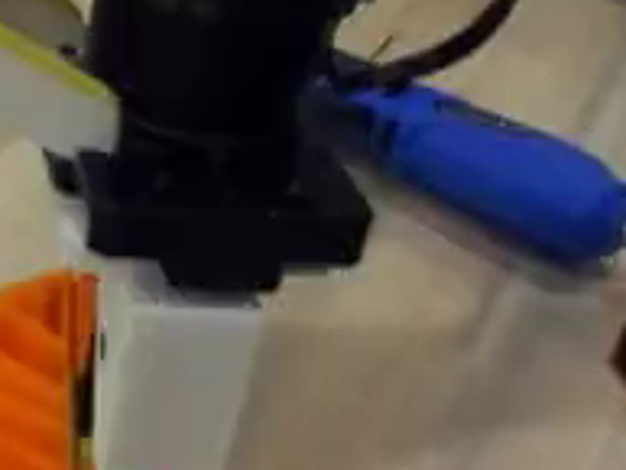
- How far away does the surface at (514, 306) sit from the point where this was shot in centimeters?
- 49.8 cm
- Depth ordering question: the surface at (348, 251) in front of the surface at (439, 228) relative to the camera?
- yes
- Please tell me whether the surface at (507, 319) or the surface at (254, 332) is farther from the camera.
- the surface at (507, 319)
- Estimate the real-world distance between the surface at (507, 319) and the surface at (348, 251). Measure in centimeters.
- 23.2 cm
- Distance from camera: which is greater, the surface at (270, 400) or the surface at (92, 141)?
- the surface at (270, 400)
